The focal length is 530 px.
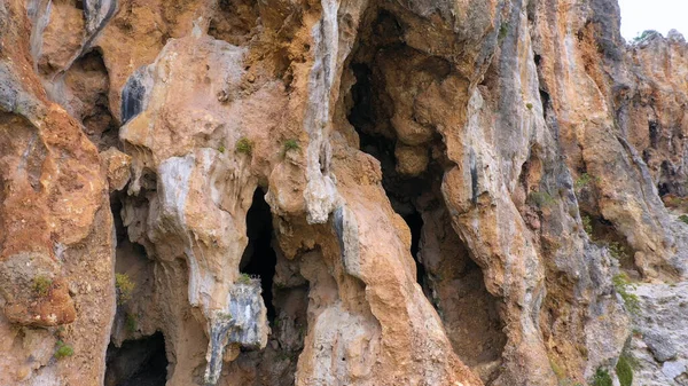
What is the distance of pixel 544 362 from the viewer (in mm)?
13508

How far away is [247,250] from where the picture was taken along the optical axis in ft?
46.1

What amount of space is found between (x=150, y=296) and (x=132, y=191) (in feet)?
8.63

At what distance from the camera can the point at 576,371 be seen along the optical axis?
49.7 ft

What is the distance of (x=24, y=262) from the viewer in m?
7.94

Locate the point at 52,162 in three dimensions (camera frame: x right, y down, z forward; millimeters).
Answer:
(-4906, -521, 8852)

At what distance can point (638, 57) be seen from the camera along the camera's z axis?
116ft

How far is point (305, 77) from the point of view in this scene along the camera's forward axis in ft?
35.7

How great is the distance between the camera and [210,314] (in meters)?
10.1

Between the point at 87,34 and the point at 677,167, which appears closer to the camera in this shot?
the point at 87,34

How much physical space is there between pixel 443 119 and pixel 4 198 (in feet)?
32.8

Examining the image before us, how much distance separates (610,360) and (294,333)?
31.7 ft

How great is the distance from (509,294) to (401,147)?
5.00 m

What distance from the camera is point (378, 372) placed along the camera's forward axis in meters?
10.4

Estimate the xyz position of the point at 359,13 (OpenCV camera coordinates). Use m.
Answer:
(0.36, -4.17, 12.20)

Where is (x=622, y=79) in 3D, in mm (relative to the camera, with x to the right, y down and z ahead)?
(14054, -5737, 26609)

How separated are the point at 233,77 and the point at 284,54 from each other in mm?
1308

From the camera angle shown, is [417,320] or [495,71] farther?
[495,71]

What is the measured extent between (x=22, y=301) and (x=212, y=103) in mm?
5552

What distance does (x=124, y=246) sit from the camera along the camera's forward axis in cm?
1233

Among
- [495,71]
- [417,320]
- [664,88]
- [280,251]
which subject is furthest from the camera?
[664,88]

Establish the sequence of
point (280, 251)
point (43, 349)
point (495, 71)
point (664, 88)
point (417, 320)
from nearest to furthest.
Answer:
point (43, 349) < point (417, 320) < point (280, 251) < point (495, 71) < point (664, 88)

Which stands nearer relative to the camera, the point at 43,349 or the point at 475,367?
the point at 43,349
